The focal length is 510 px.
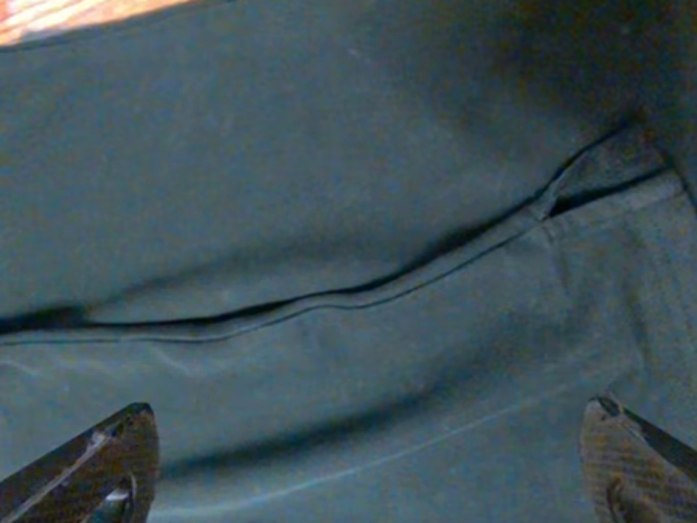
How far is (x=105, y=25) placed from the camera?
0.818 ft

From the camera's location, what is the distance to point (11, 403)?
1.013 ft

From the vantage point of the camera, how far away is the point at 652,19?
17.0 cm

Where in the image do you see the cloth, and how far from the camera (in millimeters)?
[369,445], 229 millimeters

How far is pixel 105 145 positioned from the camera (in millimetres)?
259

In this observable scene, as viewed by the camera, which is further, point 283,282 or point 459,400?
point 283,282

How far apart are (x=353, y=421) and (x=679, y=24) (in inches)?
7.88

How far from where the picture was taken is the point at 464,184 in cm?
20.0

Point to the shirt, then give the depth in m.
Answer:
[338, 182], 0.218 m

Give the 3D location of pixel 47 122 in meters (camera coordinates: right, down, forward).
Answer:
(-0.159, -0.074, 0.270)

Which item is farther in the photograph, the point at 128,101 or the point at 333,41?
the point at 128,101

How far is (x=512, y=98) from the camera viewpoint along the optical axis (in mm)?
189

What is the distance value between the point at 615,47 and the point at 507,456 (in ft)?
0.536

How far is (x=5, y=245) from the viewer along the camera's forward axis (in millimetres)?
293

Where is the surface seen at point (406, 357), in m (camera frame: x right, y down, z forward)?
(0.025, 0.041, 0.217)

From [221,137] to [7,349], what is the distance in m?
0.193

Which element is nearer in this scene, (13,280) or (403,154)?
(403,154)

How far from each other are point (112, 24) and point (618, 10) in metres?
0.225

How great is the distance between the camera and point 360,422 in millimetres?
230
